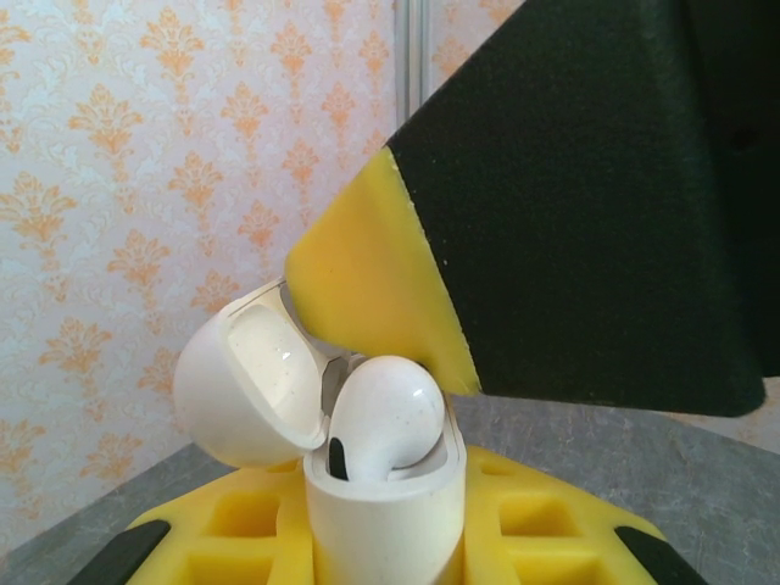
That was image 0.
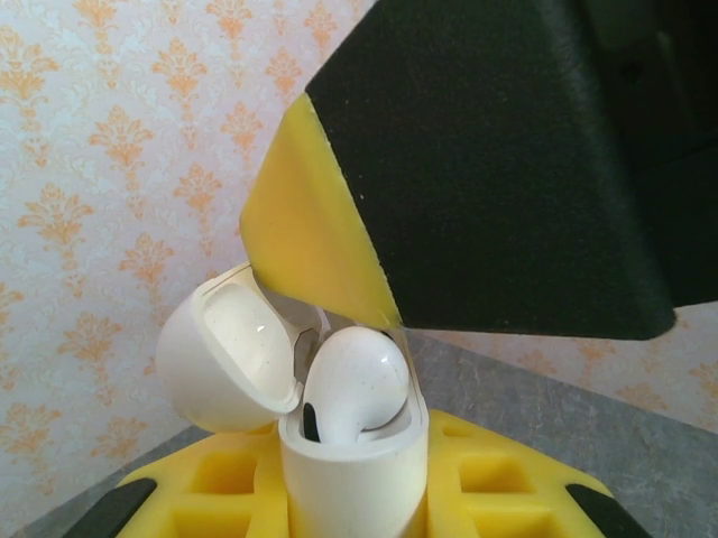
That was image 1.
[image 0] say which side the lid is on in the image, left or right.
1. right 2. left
2
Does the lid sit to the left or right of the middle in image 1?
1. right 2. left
2
